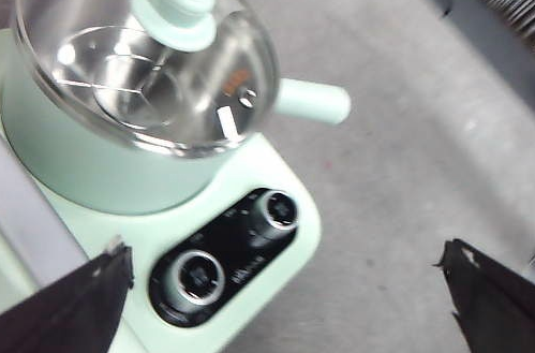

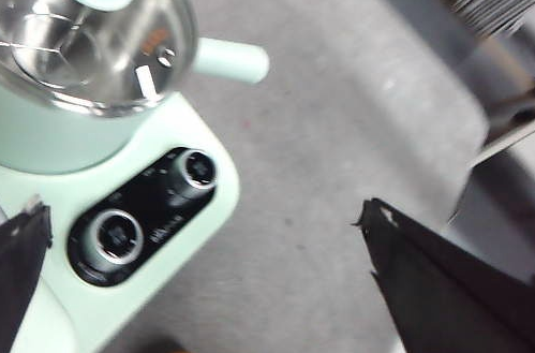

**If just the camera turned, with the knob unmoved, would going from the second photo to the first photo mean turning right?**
No.

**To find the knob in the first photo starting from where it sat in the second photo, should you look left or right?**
Right.

